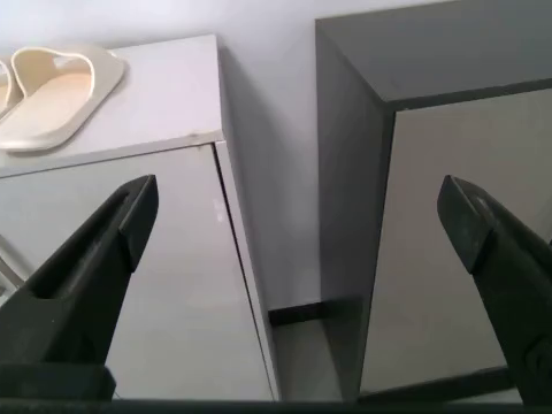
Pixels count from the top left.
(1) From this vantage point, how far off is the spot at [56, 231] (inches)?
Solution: 15.0 in
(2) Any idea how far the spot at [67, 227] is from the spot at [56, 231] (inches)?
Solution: 0.4 in
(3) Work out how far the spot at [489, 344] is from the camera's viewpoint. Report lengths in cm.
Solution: 69.6 cm
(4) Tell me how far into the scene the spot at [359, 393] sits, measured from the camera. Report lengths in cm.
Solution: 73.7 cm
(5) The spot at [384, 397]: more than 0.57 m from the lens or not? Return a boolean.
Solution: true
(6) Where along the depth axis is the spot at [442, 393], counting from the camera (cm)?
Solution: 76.7 cm
